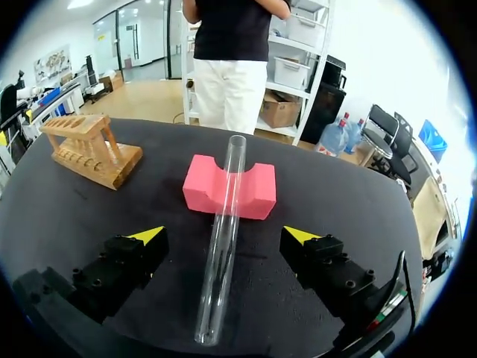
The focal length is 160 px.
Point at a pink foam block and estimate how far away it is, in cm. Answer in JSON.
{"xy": [257, 197], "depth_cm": 12.7}
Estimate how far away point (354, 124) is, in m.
1.332
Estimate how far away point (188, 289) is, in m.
0.102
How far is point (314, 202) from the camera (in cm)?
17.2
